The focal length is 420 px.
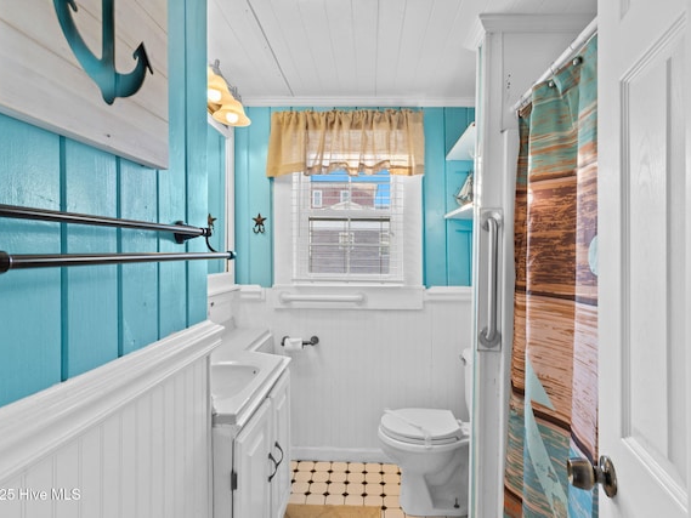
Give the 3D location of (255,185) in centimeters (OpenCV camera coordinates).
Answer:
(-56, -46, 266)

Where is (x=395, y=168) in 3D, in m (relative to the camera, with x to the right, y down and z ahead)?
(0.30, -0.55, 2.53)

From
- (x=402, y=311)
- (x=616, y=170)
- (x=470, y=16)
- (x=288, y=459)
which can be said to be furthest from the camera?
(x=402, y=311)

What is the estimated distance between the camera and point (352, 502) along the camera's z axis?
2.19 m

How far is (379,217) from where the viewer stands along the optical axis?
103 inches

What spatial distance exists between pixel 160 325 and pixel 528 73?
5.29ft

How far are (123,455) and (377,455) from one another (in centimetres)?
202

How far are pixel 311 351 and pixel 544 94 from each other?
192cm

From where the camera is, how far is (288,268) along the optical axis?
8.69ft

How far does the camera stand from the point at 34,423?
0.63m

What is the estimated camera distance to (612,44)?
0.75m

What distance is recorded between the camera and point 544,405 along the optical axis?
126cm

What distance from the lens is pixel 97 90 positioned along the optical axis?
2.55ft

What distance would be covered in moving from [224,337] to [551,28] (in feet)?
7.10

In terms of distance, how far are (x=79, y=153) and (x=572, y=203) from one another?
1176mm

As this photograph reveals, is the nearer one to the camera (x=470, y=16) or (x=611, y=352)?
(x=611, y=352)

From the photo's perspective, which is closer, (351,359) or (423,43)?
(423,43)

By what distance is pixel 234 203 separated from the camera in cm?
267

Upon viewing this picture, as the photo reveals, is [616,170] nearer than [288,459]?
Yes

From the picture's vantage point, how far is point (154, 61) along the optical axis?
0.96 metres

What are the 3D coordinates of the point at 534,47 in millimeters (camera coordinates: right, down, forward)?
(756, -842, 1661)

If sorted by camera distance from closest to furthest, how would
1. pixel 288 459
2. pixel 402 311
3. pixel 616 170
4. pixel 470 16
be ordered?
pixel 616 170
pixel 470 16
pixel 288 459
pixel 402 311

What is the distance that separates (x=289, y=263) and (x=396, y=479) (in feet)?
4.63
